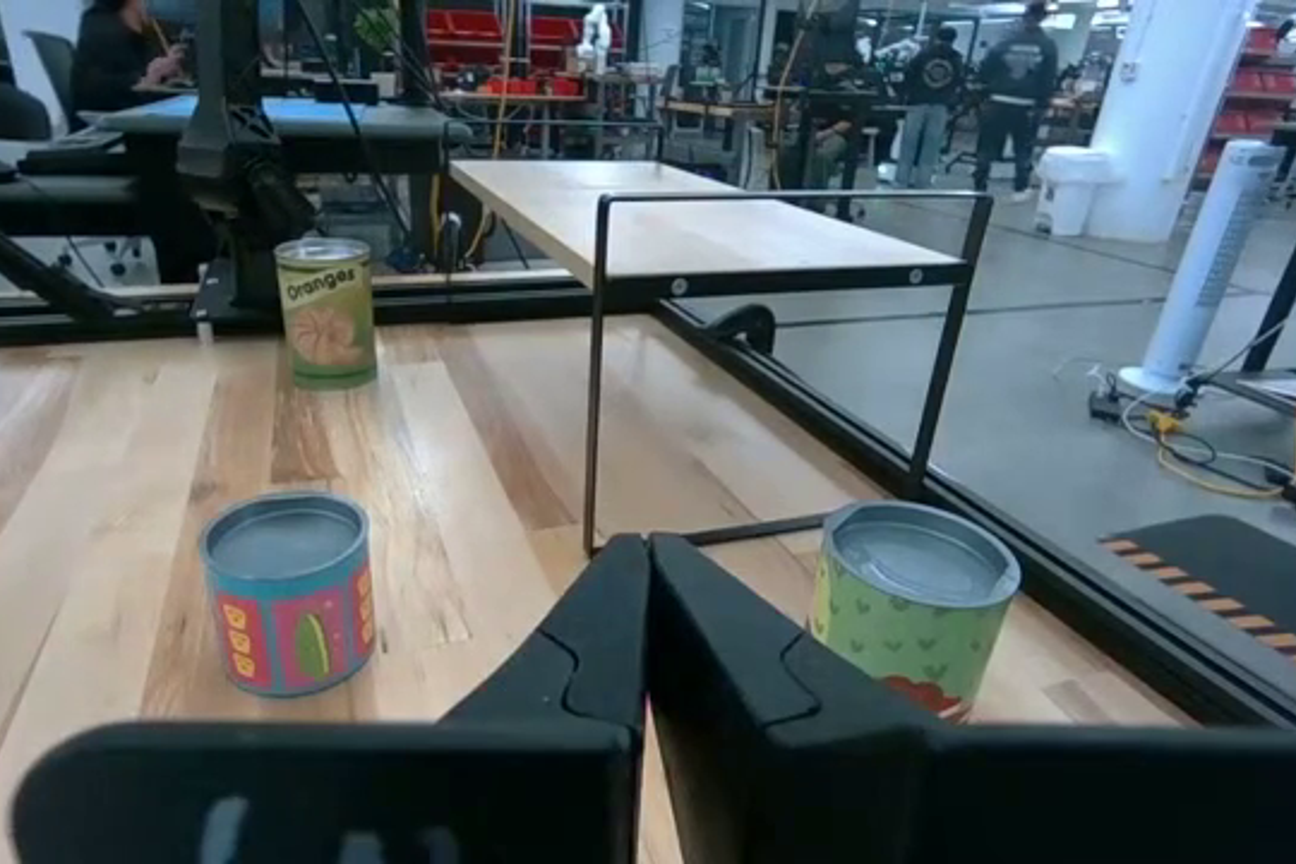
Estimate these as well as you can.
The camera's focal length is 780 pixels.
required jaw opening for the pink-blue can at (289, 589) - 2.3 in
real distance the green can at (913, 603) to the pink-blue can at (289, 589) - 8.6 in
distant one of the green can at (913, 603), the pink-blue can at (289, 589) - The pink-blue can
